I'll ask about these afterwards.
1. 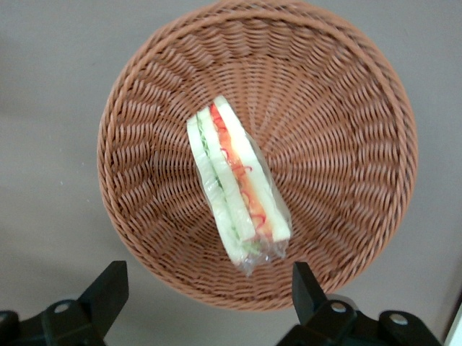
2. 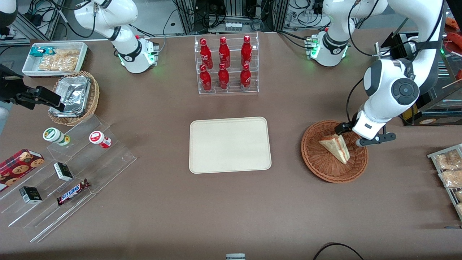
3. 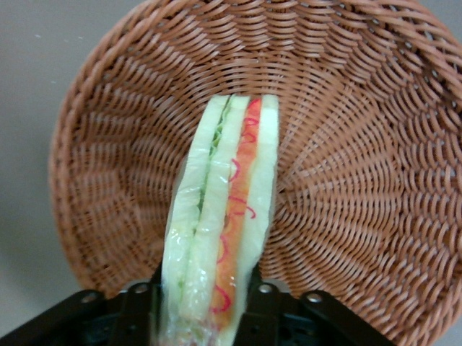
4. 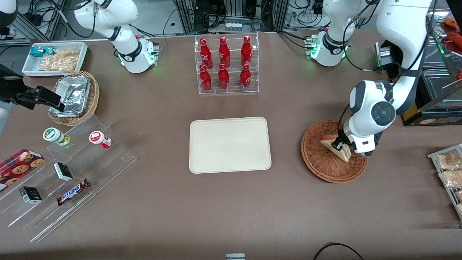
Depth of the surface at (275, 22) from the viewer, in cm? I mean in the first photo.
Approximately 23 cm.
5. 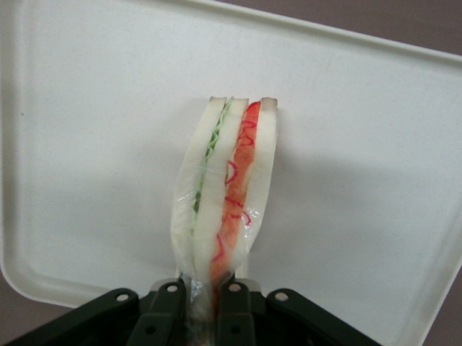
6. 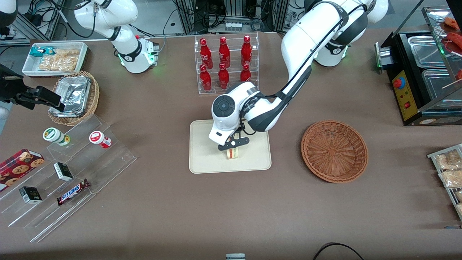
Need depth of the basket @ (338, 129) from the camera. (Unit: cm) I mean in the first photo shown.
Approximately 29 cm.
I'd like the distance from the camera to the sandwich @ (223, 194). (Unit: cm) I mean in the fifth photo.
Approximately 13 cm.
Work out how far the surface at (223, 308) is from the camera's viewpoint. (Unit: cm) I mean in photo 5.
Approximately 10 cm.
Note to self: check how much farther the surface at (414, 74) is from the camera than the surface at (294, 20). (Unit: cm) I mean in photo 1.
Approximately 6 cm.
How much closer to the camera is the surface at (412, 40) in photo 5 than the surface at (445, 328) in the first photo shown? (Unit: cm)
15 cm.
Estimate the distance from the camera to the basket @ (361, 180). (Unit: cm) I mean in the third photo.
Approximately 21 cm.
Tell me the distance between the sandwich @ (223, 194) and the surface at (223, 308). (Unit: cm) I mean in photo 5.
Approximately 5 cm.
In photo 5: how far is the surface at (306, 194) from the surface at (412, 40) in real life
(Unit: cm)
Approximately 13 cm.
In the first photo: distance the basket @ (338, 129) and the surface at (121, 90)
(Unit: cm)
Approximately 21 cm.
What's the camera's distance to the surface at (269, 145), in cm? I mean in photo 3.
Approximately 16 cm.
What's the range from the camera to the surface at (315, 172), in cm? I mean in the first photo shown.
Approximately 30 cm.
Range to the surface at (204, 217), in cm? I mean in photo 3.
Approximately 14 cm.
